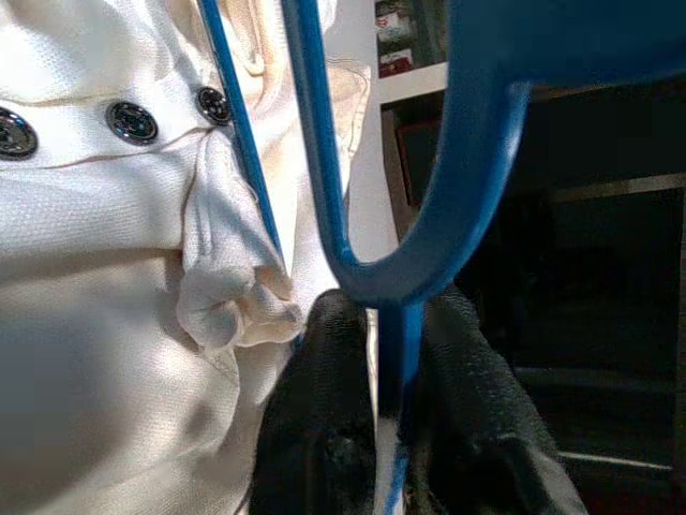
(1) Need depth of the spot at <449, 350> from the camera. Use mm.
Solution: Roughly 67mm from the viewpoint.
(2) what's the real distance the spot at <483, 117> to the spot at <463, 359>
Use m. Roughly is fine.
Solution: My estimate is 0.04m.
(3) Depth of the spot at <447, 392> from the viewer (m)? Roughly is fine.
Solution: That's 0.06m.
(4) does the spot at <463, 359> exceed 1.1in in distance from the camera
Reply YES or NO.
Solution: YES
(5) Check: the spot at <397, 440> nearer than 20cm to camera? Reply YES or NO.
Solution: YES
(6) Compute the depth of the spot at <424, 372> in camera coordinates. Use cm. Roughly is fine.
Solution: The depth is 7cm.
